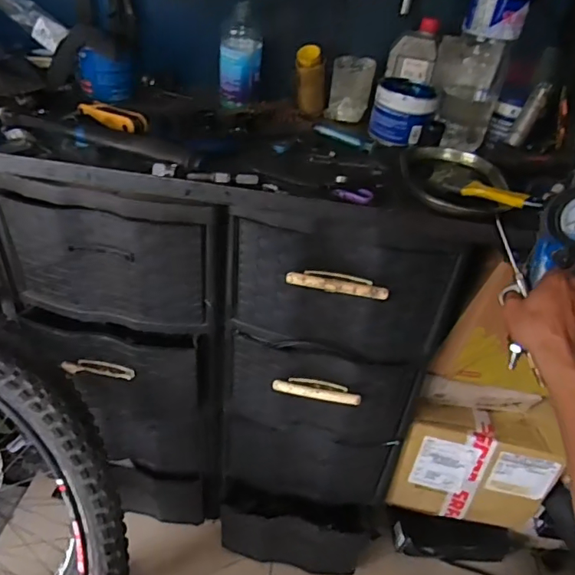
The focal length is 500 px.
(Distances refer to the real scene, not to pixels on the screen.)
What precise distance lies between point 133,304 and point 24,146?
0.270 m

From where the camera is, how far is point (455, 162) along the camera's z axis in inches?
31.26

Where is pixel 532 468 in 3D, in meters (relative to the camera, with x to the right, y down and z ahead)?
(0.430, 0.318, 0.885)

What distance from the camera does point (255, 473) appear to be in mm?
990

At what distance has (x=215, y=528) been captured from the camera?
1136mm

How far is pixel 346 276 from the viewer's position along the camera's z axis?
71.0 centimetres

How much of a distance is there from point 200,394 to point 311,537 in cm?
41.1

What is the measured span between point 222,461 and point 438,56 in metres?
0.858

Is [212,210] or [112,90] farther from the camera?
[112,90]

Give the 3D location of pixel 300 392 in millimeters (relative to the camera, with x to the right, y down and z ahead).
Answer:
(21, 167, 805)

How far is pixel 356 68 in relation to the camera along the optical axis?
2.882 feet

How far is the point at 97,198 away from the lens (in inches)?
26.74

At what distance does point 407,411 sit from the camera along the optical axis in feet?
2.858

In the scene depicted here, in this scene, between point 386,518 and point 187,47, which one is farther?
point 386,518

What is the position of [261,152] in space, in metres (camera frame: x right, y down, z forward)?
(-0.040, -0.204, 0.758)

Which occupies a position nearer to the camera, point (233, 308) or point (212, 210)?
point (212, 210)

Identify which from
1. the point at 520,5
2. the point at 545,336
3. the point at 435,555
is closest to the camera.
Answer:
the point at 545,336

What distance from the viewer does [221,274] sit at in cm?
75.8

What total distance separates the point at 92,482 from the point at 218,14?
2.589 ft

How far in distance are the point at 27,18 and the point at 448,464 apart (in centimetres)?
110.3

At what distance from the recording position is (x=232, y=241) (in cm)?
72.6

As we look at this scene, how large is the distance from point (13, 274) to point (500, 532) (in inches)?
43.27

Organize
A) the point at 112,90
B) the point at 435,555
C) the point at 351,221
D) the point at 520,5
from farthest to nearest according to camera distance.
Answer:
the point at 435,555 > the point at 112,90 > the point at 520,5 > the point at 351,221
